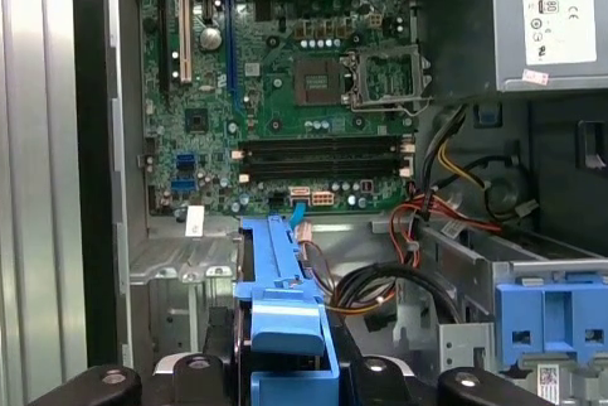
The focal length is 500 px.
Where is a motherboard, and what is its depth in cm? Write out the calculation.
Pixel: (283, 83)
Edge pixels: (143, 82), (422, 78)
Size in the image = √((422 − 143)² + (82 − 78)²) = 279 px
True size ≈ 24.5 cm
Distance = focal length × true size / size in the image = 500 × 24.5 / 279 = 43.9 cm
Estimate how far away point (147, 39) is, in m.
0.453
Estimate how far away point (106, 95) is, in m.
0.301
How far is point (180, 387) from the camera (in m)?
0.098
